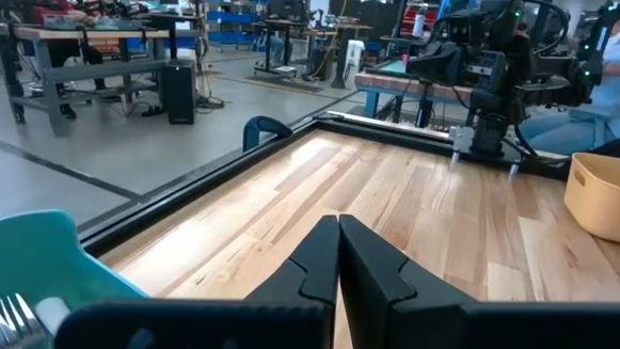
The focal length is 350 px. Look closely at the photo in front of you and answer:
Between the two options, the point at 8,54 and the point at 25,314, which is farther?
the point at 8,54

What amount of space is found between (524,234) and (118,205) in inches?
83.58

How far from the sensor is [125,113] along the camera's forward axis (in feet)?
12.163

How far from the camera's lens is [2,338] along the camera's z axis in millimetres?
236

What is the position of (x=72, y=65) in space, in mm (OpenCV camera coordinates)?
(-2312, -1057, 3312)

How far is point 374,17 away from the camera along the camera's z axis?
5.031 meters

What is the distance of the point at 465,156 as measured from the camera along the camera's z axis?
2.266ft

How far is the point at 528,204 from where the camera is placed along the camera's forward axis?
1.769ft

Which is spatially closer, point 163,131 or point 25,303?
point 25,303

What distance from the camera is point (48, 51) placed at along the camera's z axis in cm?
292.4

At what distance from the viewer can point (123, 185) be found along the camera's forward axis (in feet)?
7.458

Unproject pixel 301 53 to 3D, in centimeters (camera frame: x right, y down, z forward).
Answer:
(-14.9, -208.3, 595.2)

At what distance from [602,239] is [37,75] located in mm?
3880

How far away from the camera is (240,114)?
3988 millimetres

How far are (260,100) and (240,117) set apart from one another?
0.815 m

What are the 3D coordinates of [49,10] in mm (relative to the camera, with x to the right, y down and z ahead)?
(-2166, -1367, 2830)

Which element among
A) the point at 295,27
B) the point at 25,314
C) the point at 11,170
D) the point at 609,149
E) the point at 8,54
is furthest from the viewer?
the point at 295,27

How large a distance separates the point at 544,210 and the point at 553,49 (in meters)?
0.322

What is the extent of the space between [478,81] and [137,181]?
2.289 metres

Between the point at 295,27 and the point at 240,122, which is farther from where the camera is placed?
the point at 295,27

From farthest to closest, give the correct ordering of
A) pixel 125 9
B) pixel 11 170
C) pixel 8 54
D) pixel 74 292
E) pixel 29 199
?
1. pixel 125 9
2. pixel 8 54
3. pixel 11 170
4. pixel 29 199
5. pixel 74 292

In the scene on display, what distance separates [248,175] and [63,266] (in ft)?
0.978

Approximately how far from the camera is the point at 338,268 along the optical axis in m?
0.082
